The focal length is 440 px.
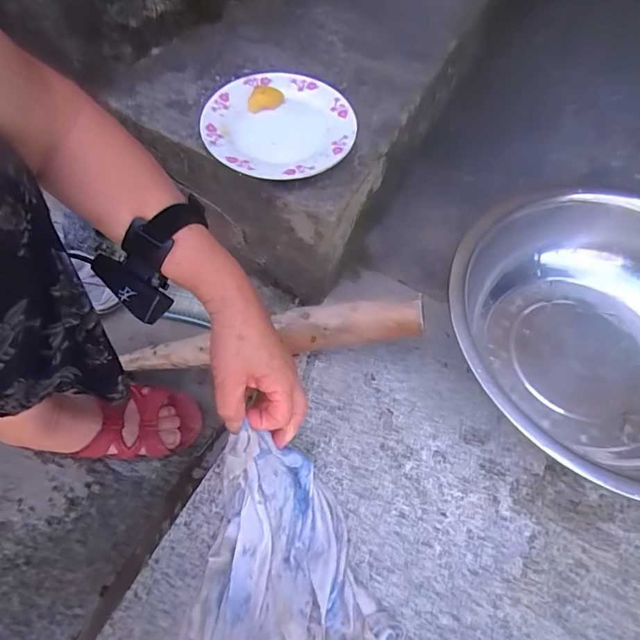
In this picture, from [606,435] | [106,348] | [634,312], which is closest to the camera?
[106,348]

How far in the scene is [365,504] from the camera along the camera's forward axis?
487 mm

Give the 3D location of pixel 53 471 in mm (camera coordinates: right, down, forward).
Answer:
(-348, 198, 577)

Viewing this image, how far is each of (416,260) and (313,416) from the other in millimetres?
270

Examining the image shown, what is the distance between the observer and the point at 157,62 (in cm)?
57.7

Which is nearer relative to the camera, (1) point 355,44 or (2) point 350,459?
(2) point 350,459

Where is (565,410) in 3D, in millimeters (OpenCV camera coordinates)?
(298, 110, 537)

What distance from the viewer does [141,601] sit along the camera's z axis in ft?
1.465

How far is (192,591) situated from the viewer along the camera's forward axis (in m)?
0.450

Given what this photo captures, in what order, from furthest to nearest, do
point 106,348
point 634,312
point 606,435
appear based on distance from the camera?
1. point 634,312
2. point 606,435
3. point 106,348

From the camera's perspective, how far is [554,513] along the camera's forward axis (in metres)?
0.488

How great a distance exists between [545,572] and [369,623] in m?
0.192

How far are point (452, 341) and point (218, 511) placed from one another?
13.88 inches

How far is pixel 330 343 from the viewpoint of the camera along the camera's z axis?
1.730ft

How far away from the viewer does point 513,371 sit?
22.23 inches

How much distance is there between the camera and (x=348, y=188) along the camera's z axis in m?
0.491

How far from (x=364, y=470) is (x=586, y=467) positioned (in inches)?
8.75

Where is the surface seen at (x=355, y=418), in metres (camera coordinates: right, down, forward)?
(0.042, 0.119, 0.533)

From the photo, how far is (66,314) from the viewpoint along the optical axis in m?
0.375

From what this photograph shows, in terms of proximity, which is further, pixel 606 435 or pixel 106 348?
pixel 606 435

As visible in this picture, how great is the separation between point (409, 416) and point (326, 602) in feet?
0.708

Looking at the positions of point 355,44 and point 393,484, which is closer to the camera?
point 393,484

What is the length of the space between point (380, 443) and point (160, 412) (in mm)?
291
